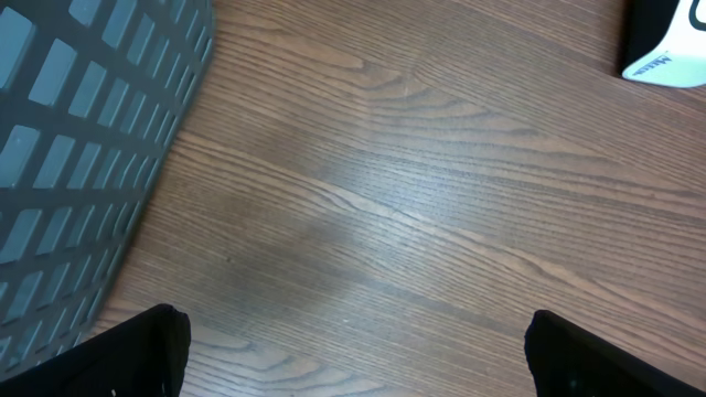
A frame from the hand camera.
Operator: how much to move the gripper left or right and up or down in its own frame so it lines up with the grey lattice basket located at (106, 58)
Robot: left by 117 mm / up by 58 mm
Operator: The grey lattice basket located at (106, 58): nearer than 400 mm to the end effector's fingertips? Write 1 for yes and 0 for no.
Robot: 1
